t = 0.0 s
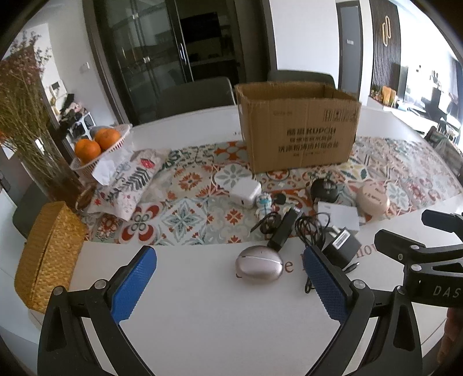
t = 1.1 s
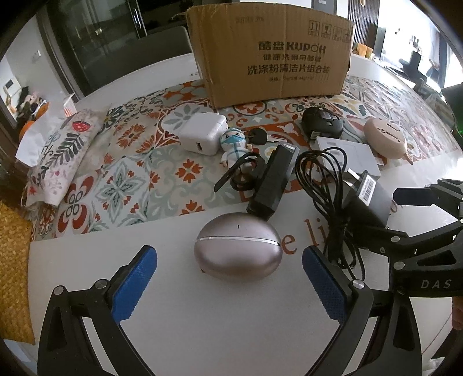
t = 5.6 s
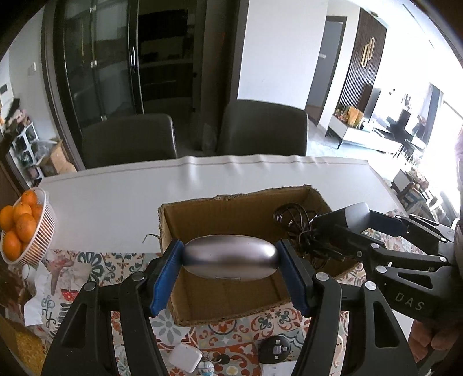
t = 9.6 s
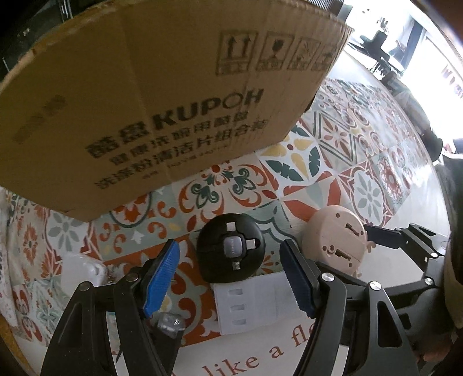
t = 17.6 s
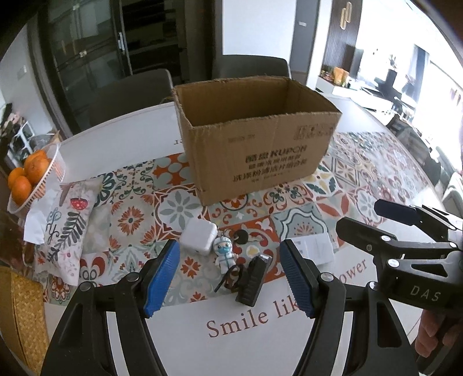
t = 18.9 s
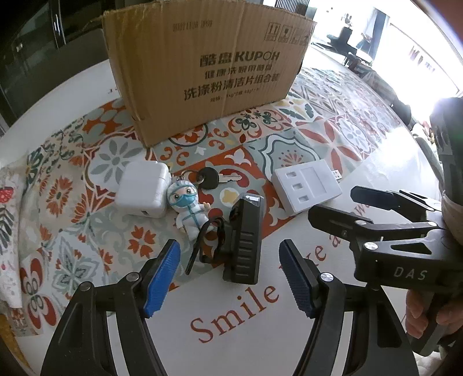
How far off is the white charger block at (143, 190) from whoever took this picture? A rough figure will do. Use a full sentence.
Measured from the camera, the white charger block at (143, 190) is 13 cm away.
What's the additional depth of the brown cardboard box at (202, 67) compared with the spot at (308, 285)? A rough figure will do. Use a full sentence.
Measured from the camera, the brown cardboard box at (202, 67) sits behind the spot at (308, 285) by 6 cm.
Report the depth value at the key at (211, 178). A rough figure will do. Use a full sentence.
The distance between the lens and the key at (211, 178) is 17 cm.
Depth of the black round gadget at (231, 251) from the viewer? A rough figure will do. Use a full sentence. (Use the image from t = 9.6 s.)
The black round gadget at (231, 251) lies at roughly 13 cm from the camera.
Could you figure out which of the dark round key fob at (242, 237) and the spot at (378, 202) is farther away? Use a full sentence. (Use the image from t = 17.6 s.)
Seen from the camera, of the dark round key fob at (242, 237) and the spot at (378, 202) the further one is the dark round key fob at (242, 237).
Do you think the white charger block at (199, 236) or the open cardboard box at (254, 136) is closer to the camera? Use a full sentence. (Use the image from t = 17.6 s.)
Checking the white charger block at (199, 236) against the open cardboard box at (254, 136), the one with less depth is the open cardboard box.
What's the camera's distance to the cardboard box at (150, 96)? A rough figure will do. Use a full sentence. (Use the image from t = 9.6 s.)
From the lens, the cardboard box at (150, 96) is about 6 cm away.
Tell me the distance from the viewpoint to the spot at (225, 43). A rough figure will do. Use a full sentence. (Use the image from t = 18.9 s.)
Measured from the camera, the spot at (225, 43) is 11 cm away.
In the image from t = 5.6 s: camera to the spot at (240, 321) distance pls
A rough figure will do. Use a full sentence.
In camera coordinates, the spot at (240, 321) has a depth of 25 cm.
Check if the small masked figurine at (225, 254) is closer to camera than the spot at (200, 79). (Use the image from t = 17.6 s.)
yes
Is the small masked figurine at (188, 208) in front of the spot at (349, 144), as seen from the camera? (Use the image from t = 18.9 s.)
yes
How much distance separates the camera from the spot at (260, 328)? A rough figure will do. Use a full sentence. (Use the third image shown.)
The spot at (260, 328) appears at a camera distance of 24 cm.
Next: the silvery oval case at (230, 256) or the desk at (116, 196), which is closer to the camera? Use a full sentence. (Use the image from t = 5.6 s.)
Between the desk at (116, 196) and the silvery oval case at (230, 256), the nearer to the camera turns out to be the silvery oval case.
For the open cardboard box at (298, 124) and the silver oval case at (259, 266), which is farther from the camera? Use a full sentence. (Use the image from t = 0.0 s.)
Comparing how far the open cardboard box at (298, 124) and the silver oval case at (259, 266) are from the camera, the farther is the open cardboard box.
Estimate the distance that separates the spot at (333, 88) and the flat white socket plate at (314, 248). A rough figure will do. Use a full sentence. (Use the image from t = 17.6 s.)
In the real scene, the spot at (333, 88) and the flat white socket plate at (314, 248) are separated by 262 cm, point to point.
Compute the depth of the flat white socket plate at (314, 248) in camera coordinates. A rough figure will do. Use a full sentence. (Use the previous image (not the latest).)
The estimated depth of the flat white socket plate at (314, 248) from the camera is 23 cm.
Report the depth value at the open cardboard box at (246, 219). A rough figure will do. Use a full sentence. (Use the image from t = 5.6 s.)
The open cardboard box at (246, 219) is at a depth of 27 cm.
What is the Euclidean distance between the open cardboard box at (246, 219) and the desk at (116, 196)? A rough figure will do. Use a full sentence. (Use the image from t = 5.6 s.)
As the crow flies, the open cardboard box at (246, 219) to the desk at (116, 196) is 36 cm.
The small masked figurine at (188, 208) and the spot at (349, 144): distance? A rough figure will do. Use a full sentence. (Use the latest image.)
The distance from the small masked figurine at (188, 208) to the spot at (349, 144) is 27 cm.
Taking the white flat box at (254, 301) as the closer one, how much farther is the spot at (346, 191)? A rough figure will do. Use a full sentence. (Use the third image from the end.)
The depth of the spot at (346, 191) exceeds that of the white flat box at (254, 301) by 6 cm.
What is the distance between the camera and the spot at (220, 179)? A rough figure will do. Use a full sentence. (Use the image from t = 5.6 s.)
From the lens, the spot at (220, 179) is about 48 cm away.
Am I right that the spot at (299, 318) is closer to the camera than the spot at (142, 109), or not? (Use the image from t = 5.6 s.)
yes
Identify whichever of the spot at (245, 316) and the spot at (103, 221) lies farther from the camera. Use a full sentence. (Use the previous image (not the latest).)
For the spot at (245, 316) versus the spot at (103, 221), the deeper object is the spot at (103, 221).
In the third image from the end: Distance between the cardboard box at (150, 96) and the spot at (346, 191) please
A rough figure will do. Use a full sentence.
The segment joining the cardboard box at (150, 96) and the spot at (346, 191) has a length of 22 cm.
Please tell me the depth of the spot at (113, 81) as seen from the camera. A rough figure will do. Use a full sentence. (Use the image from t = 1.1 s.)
In camera coordinates, the spot at (113, 81) has a depth of 44 cm.
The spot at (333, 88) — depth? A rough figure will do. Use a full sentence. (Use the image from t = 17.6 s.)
The range from the camera to the spot at (333, 88) is 184 cm.
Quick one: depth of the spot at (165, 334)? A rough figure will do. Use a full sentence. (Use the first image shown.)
The spot at (165, 334) appears at a camera distance of 18 cm.
